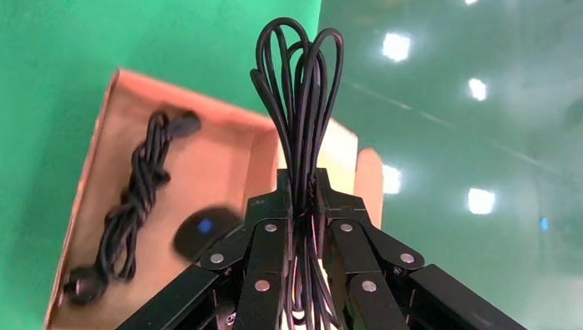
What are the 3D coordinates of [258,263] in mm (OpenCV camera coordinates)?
(-9, 26, 96)

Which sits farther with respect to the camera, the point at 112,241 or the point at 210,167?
the point at 210,167

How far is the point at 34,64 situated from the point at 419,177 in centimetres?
55.6

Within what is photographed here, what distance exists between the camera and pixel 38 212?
322mm

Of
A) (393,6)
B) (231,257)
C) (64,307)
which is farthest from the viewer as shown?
(393,6)

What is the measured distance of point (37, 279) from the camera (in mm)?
313

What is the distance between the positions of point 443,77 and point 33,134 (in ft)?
2.222

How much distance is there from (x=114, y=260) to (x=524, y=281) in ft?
2.640

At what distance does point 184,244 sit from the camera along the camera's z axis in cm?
38.5

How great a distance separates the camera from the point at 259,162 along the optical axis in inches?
16.86

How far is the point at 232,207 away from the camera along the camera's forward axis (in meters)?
0.423

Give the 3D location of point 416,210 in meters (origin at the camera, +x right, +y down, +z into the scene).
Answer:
(0.208, 0.077, 0.610)

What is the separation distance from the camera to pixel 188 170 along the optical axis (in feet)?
1.309

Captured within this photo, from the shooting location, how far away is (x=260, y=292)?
86mm

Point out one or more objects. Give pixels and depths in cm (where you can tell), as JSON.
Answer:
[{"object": "mouse", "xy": [205, 229], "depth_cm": 40.0}, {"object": "power cord", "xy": [134, 200]}]

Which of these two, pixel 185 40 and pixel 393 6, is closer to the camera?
pixel 185 40

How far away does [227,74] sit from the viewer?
1.483 feet

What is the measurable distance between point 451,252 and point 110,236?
558 mm
